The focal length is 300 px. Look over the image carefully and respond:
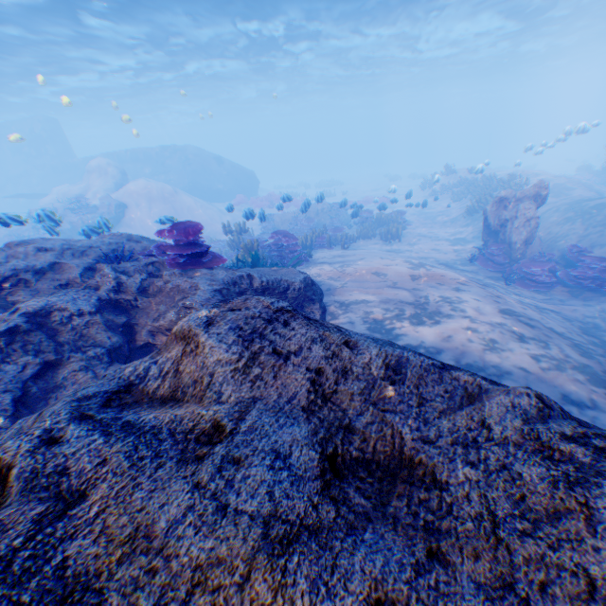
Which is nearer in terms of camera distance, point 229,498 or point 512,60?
point 229,498

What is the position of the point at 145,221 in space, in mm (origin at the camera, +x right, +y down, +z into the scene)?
(-10455, -5432, 20094)

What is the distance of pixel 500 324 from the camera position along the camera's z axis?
18.1ft

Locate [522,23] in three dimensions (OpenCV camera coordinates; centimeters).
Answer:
(1875, -2394, 2592)

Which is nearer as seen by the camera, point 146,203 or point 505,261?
point 505,261

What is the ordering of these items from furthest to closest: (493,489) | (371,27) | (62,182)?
(62,182) → (371,27) → (493,489)

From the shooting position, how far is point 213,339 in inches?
68.9

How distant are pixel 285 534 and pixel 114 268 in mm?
4971

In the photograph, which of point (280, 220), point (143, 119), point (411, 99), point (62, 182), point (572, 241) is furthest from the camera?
point (411, 99)

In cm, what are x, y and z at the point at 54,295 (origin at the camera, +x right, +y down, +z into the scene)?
(-336, -10, 410)

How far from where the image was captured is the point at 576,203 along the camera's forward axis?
12320 mm

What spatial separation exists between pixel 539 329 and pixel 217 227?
20399mm

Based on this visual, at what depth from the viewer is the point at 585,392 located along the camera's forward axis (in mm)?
4125

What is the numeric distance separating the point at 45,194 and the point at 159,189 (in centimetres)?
1697

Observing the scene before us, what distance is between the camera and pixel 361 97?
5500 centimetres

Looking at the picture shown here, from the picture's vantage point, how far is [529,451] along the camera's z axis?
1.35 m

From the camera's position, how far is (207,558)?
106 cm

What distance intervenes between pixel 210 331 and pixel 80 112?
56.4 m

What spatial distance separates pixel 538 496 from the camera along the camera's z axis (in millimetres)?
1218

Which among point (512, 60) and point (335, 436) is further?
point (512, 60)

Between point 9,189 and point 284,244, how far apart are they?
39.8 m

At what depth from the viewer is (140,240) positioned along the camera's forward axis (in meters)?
6.60

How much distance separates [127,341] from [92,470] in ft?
11.4
